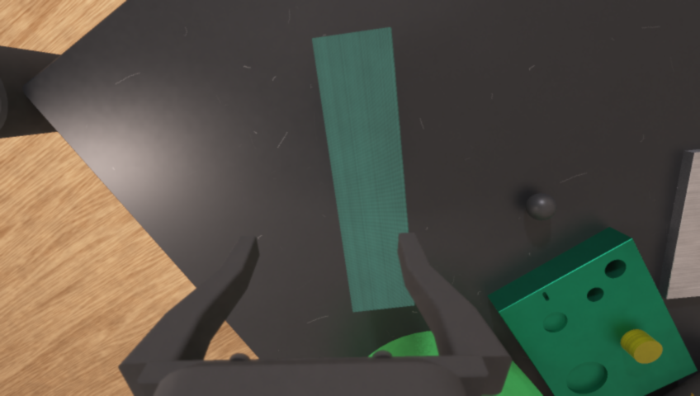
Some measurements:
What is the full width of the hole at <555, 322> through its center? 26 mm.
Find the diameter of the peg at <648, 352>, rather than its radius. 29 mm.
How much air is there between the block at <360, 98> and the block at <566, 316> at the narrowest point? 151 mm.
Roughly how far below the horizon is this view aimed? 73 degrees.
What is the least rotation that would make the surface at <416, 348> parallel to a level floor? 81 degrees.
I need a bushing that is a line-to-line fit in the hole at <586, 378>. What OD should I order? 46 mm.
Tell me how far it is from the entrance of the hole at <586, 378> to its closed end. 5 mm.
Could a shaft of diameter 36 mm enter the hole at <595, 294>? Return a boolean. False
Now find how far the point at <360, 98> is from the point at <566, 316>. 340 mm.
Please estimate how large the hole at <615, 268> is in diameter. 21 mm.
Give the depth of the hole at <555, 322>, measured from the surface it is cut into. 4 mm.
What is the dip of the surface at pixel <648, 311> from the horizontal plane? 0 degrees.
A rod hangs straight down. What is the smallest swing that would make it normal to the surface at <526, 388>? 85 degrees.
